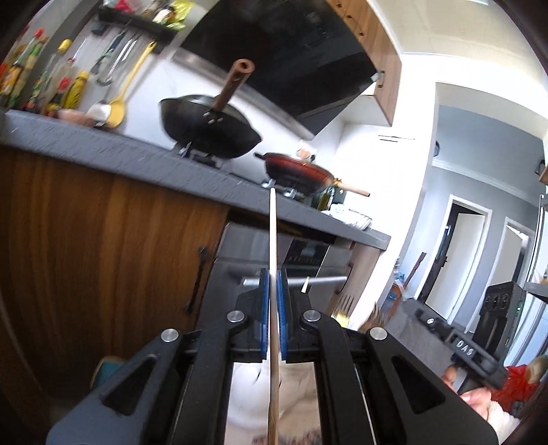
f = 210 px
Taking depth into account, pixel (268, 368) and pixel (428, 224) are 3.808 meters apart.
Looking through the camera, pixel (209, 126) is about 0.479 meters away.
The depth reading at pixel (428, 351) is 1.499 meters.
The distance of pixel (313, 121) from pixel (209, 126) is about 0.779 meters.
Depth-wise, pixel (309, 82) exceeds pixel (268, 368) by 0.691 meters.
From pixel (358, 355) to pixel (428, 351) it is 2.589 meters.
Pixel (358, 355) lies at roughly 0.061 meters from the camera.
